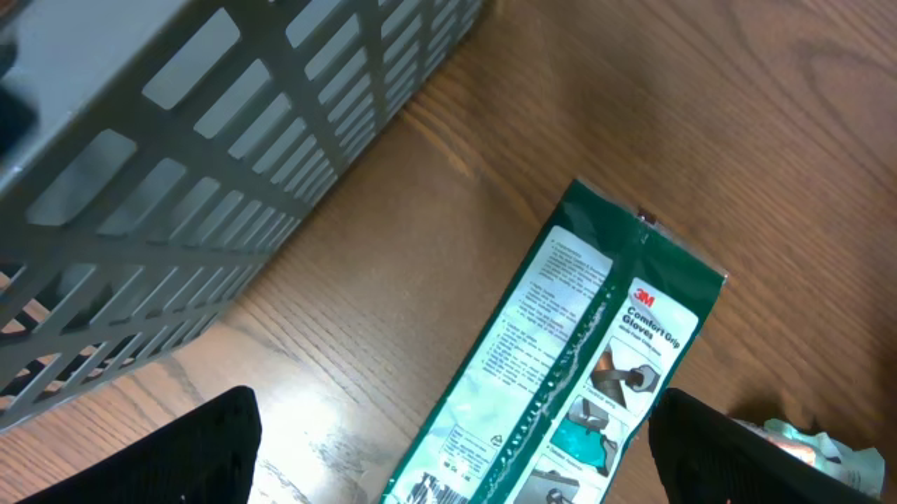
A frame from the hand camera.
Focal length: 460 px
Query: Suppose you drive the end effector forward by 3 centimetres. Would you still come up short of the grey basket at x=160, y=195? (Y/N)
Result: Y
Query: In the camera on the hand, the grey basket at x=160, y=195 is how much up or down from the gripper center line? Roughly is fine.
Result: 3 centimetres up
Query: Sideways distance, fingertips to the grey basket at x=160, y=195? Roughly is fine.
Result: 8 centimetres left
